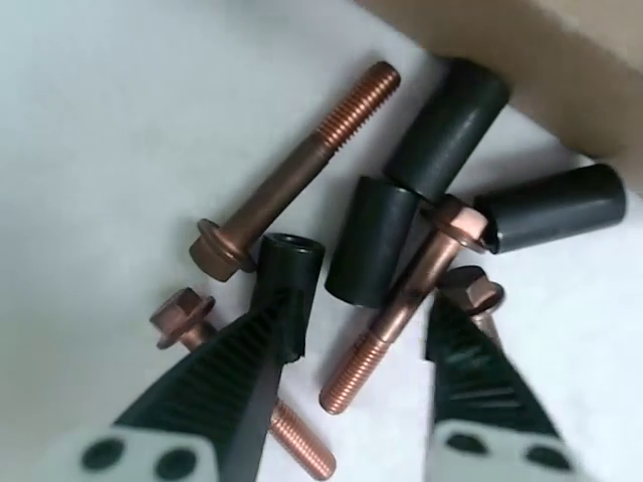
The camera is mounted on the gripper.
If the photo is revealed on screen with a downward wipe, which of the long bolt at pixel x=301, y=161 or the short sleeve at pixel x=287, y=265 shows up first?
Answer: the long bolt
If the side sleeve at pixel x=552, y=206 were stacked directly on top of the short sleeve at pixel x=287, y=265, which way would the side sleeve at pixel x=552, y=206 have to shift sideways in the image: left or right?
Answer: left
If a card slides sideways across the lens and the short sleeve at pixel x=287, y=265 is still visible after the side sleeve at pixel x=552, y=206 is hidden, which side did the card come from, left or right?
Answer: right
